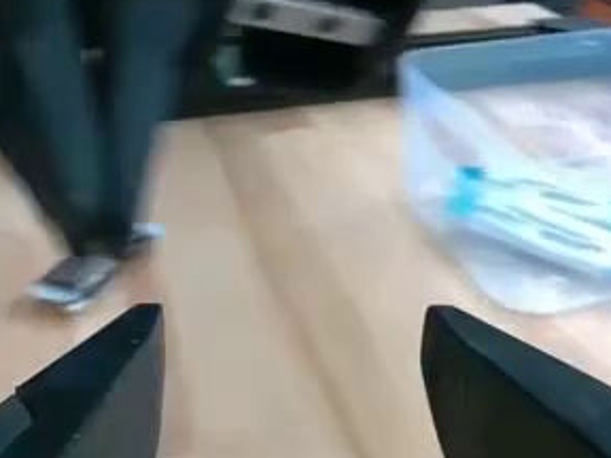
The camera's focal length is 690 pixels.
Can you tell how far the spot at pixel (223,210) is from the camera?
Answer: The spot at pixel (223,210) sits about 15.2 inches away.
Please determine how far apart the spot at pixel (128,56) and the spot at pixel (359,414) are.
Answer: Close to 7.3 inches.
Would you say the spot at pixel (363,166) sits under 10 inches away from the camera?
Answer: no
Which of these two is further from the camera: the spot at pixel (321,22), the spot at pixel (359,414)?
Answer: It would be the spot at pixel (359,414).
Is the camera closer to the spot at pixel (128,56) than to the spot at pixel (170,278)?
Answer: yes
